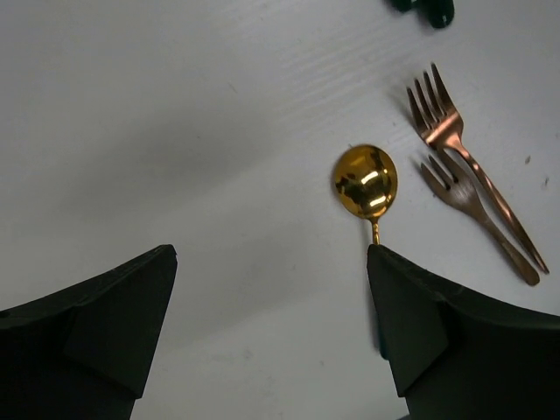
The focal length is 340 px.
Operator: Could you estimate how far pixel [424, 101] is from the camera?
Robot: 8.1 inches or so.
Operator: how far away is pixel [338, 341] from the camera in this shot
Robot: 11.0 inches from the camera.
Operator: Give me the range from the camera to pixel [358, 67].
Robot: It's roughly 7.7 inches from the lens.
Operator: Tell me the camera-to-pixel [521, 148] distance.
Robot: It's 9.2 inches away.
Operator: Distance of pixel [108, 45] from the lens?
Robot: 6.8 inches, roughly.
